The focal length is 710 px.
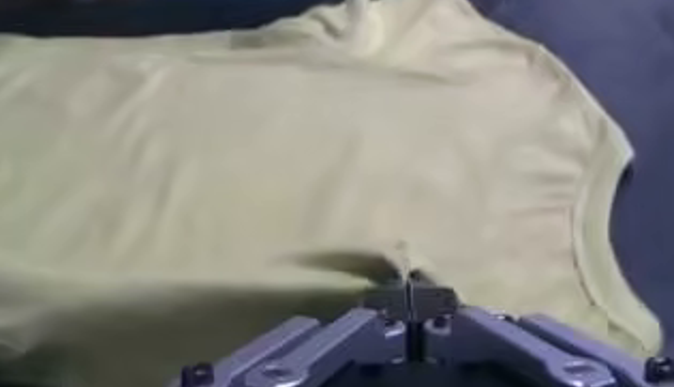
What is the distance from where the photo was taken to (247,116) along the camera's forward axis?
0.48 meters

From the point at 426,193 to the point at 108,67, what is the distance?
1.032 ft

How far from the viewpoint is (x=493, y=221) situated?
37.0 centimetres

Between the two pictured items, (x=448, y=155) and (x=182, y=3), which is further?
(x=182, y=3)

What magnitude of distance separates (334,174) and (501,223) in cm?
10.6

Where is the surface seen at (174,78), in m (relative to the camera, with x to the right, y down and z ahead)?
(-0.124, -0.089, 0.540)

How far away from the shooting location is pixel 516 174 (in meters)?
0.40

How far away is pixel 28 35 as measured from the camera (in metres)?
0.67

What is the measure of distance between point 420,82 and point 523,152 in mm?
107

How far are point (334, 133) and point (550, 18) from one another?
215 millimetres

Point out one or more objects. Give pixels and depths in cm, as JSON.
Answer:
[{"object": "shirt", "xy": [219, 165], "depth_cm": 44.5}]

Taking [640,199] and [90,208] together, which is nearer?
[640,199]

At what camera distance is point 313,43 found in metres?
0.56

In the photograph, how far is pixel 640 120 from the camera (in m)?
0.42

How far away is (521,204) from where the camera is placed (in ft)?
1.24

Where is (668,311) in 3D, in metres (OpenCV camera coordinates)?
(0.146, 0.052, 0.308)

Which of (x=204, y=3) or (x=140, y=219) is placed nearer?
(x=140, y=219)

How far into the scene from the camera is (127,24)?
0.65 metres
